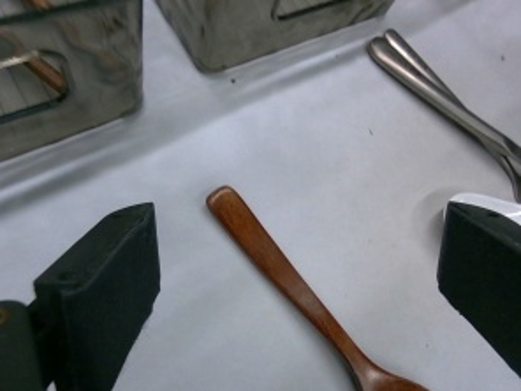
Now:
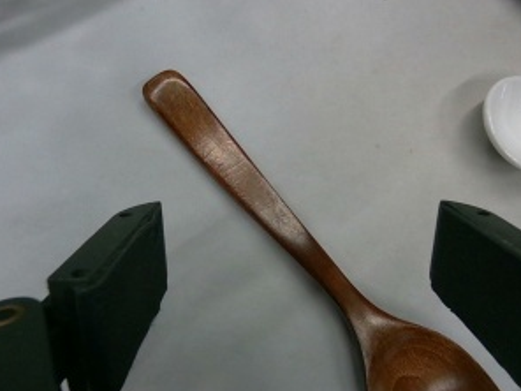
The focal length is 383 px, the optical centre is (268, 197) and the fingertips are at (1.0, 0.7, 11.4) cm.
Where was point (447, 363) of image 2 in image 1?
out of view
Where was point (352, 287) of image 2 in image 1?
[357, 348]
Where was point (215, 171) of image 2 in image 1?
[258, 260]
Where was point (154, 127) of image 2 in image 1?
[211, 226]
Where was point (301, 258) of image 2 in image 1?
[318, 324]
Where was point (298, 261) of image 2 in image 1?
[315, 326]
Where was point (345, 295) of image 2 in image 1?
[352, 353]
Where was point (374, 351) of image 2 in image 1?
out of view
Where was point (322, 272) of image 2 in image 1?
[334, 335]
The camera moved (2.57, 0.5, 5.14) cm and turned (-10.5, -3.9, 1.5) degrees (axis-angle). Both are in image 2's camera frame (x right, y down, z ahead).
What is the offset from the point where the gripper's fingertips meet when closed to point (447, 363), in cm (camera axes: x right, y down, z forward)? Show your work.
Same point in image 1: out of view, so can't triangulate
Depth by eye ≈ 12.9 cm
Right of the camera = (x − centre x) × depth / focal length = (447 − 268) × 12.9 / 383 = 6.0 cm
Down from the camera = (y − centre y) × depth / focal length = (363 − 197) × 12.9 / 383 = 5.6 cm
Offset = (right, down, depth) − fingertips = (6.0, 5.6, 12.9) − (1.0, 0.7, 11.4) = (5.0, 4.9, 1.5) cm
Between the fingers? no
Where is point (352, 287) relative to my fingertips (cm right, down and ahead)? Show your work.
Same point in image 1: (357, 348)
Lens distortion: small
Without the rotation = (357, 348) rotated by (10.5, 3.9, -1.5) degrees = (382, 271)
Shift in x = 382 − 352 = 30 px
Pixels from centre = 382 − 268 = 114 px
Depth = (focal length × move right − pixels from centre × move ahead) / shift = (383 × 2.57 − 114 × 5.14) / 30 = (984.31 − 585.96) / 30 = 398.35 / 30 = 13.3 cm
Right of the camera = (x − centre x) × depth / focal length = (352 − 268) × 13.3 / 383 = 2.9 cm
Down from the camera = (y − centre y) × depth / focal length = (287 − 197) × 13.3 / 383 = 3.1 cm
Offset = (right, down, depth) − fingertips = (2.9, 3.1, 13.3) − (1.0, 0.7, 11.4) = (1.9, 2.4, 1.9) cm
Between the fingers? no
